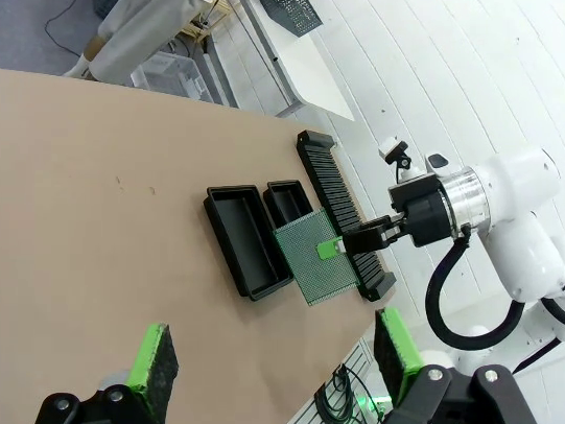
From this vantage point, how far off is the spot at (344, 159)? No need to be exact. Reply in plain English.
About 2141 millimetres.
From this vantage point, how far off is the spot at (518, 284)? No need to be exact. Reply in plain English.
About 426 millimetres.
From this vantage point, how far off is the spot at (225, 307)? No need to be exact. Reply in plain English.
About 536 millimetres.
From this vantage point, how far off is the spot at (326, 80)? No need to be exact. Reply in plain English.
About 1551 millimetres.
